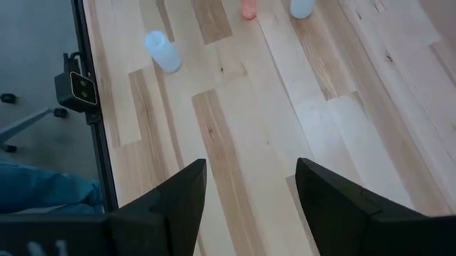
If the camera swivels sideways, in which direction, left or right, is the stubby white bottle at column 301, row 13 lost before it is ever centred?
Left

Suppose the image is mirrored across its horizontal midline. Is the stubby white bottle at column 301, row 13 then right or left of centre?
Right

